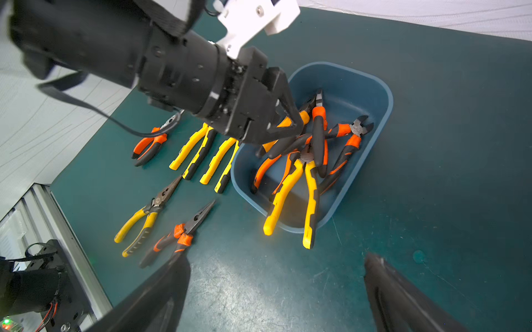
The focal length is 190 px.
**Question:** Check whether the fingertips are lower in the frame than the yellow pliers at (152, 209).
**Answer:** yes

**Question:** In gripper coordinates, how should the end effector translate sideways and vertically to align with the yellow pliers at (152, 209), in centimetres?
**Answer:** 23 cm to the left; 15 cm down

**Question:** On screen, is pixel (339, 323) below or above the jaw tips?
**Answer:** below

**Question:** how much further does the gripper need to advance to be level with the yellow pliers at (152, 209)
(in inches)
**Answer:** 9 in

